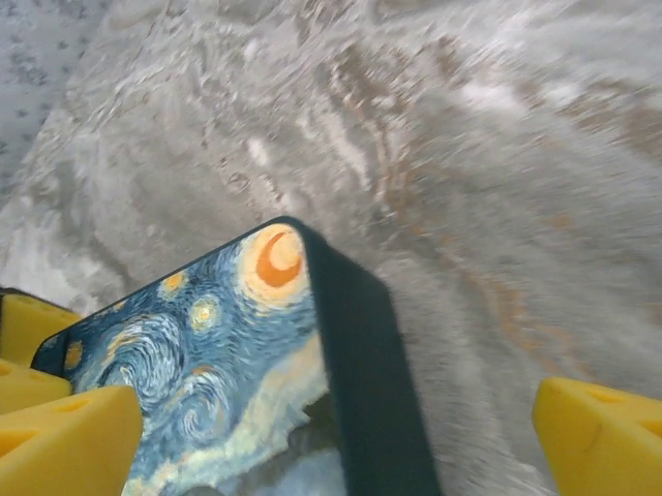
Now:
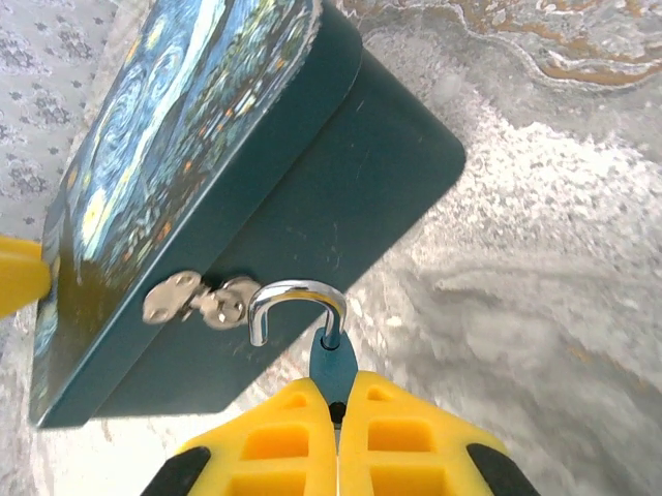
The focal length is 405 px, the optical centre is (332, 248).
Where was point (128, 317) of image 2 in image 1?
out of view
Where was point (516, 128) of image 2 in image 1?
[513, 458]
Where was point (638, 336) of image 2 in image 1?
out of view
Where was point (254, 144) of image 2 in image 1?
out of view
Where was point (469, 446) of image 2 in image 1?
on the gripper
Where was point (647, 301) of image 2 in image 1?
out of view
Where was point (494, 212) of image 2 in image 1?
out of view
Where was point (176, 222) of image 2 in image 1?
out of view
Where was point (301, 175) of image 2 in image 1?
out of view
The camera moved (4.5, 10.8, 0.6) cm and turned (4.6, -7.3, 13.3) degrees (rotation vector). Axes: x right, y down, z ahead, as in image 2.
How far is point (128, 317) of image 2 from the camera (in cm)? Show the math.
In image 1: out of view, so can't triangulate
Depth by eye ≈ 11.7 cm
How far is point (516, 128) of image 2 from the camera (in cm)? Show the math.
In image 1: (513, 458)
Lens distortion: small
With the camera's turn undone = (513, 458) rotated by (-4.6, 7.3, -13.3) degrees = (643, 459)
Disparity in y = 459 − 128 = 331 px
Pixels from centre = 459 − 248 = 211 px
Depth = (focal length × move down − pixels from centre × move ahead) / disparity = (405 × 10.8 − 211 × 0.6) / 331 = (4374 − 126.6) / 331 = 4247.4 / 331 = 12.8 cm
